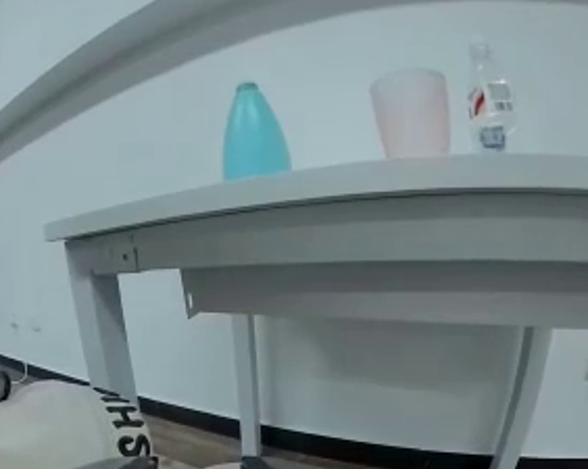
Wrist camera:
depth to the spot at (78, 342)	121.3 cm.
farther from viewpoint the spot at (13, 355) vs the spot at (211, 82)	The spot at (13, 355).
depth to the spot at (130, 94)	107.7 cm.
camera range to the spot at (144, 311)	109.3 cm.
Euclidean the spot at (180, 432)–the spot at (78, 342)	70.8 cm.
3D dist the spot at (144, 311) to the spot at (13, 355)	138.2 cm.
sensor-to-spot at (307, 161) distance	91.2 cm.
